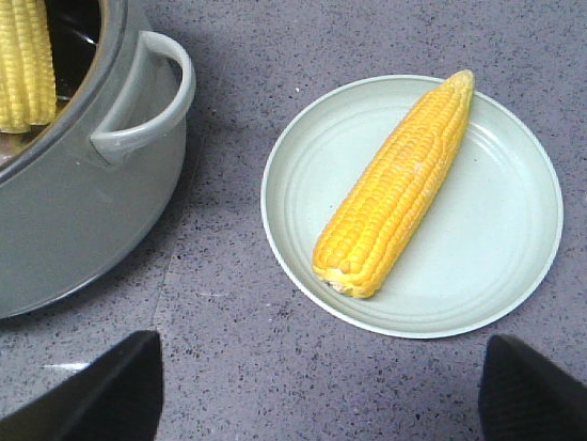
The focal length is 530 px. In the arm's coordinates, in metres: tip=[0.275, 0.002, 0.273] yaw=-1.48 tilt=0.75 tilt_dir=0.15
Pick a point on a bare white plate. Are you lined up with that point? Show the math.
Bare white plate: pixel (482, 248)
Where the gripper would land, going straight down: (336, 422)
Error right in the image ≈ 0.095 m
Error up in the image ≈ 0.110 m
Image right, in the arm's axes = (cos(yaw), sin(yaw)) = (cos(-1.48), sin(-1.48)) = (0.091, -0.996)
Image up, in the arm's axes = (-sin(yaw), cos(yaw)) = (0.996, 0.091)
Move = error right × image right + error up × image up = 0.095 × (0.091, -0.996) + 0.110 × (0.996, 0.091) = (0.118, -0.085) m
Target = tip + move = (0.275, 0.002) + (0.118, -0.085) = (0.393, -0.083) m
Length of the move = √(0.118² + (-0.085)²) = 0.145 m
Lined up (within 0.02 m)? 0.145 ≥ 0.02, so no
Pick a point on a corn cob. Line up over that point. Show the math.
Corn cob: pixel (360, 246)
Where the gripper would land, going straight down: (336, 422)
Error right in the image ≈ 0.014 m
Error up in the image ≈ 0.094 m
Image right, in the arm's axes = (cos(yaw), sin(yaw)) = (cos(-1.48), sin(-1.48)) = (0.091, -0.996)
Image up, in the arm's axes = (-sin(yaw), cos(yaw)) = (0.996, 0.091)
Move = error right × image right + error up × image up = 0.014 × (0.091, -0.996) + 0.094 × (0.996, 0.091) = (0.095, -0.005) m
Target = tip + move = (0.275, 0.002) + (0.095, -0.005) = (0.370, -0.003) m
Length of the move = √(0.095² + (-0.005)²) = 0.095 m
Lined up already (within 0.02 m)? 0.095 ≥ 0.02, so no
